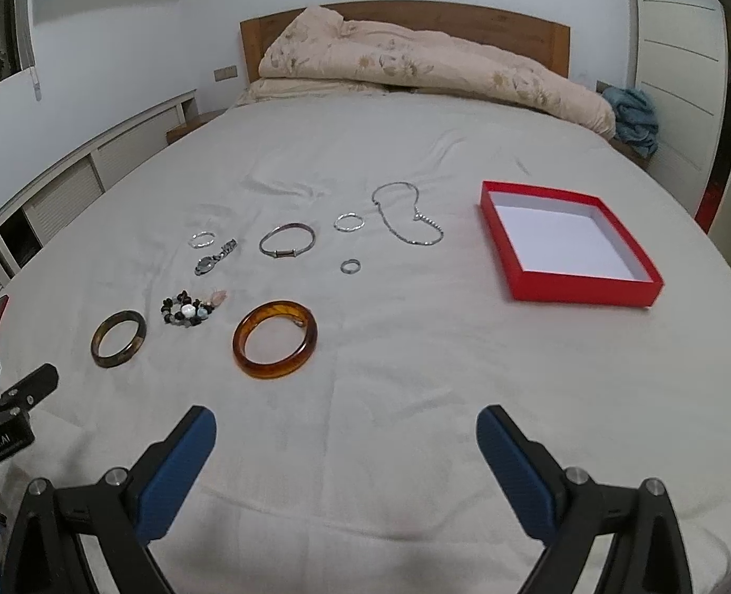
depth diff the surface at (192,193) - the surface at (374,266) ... 19.8 centimetres.
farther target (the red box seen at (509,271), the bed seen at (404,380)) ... The red box.
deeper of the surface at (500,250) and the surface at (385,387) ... The surface at (500,250).
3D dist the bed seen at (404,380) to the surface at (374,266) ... 14.1 centimetres.
